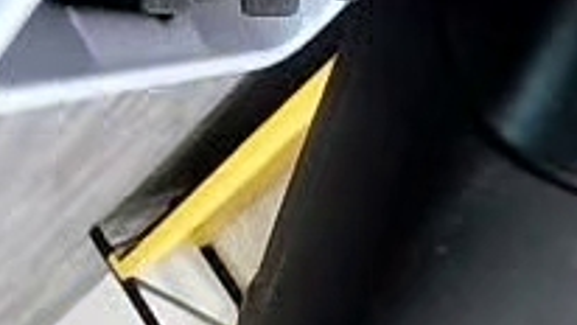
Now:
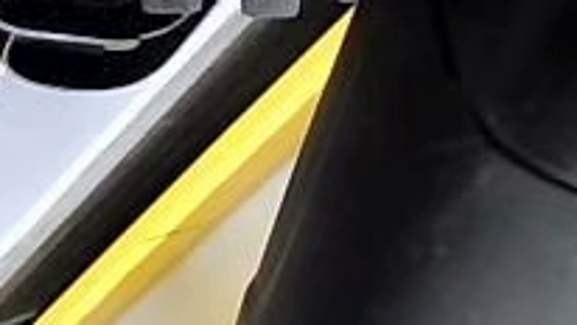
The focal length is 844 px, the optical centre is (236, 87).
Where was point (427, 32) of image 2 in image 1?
on the gripper
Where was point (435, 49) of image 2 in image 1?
on the gripper
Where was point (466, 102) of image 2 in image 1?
on the gripper
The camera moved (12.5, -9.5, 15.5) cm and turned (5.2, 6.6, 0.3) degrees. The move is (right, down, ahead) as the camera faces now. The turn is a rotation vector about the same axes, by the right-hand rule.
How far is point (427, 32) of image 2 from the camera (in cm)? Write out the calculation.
Same point in image 1: it moves with the camera, so can't triangulate
Estimated depth ≈ 6.4 cm
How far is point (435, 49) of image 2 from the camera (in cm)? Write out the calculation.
Same point in image 1: it moves with the camera, so can't triangulate
Estimated depth ≈ 6.3 cm
